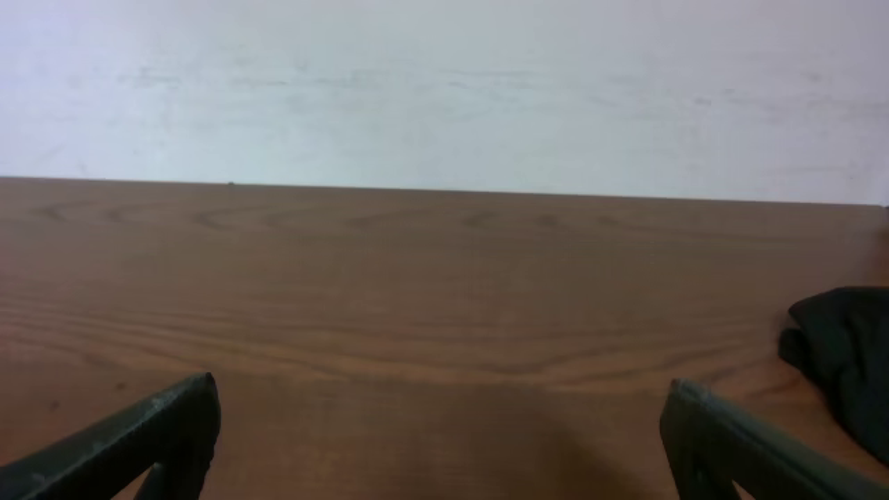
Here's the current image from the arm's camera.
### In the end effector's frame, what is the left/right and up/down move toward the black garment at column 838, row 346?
Go 27.8 centimetres to the right and 12.2 centimetres down.

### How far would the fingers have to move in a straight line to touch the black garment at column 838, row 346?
My estimate: 35.6 centimetres.

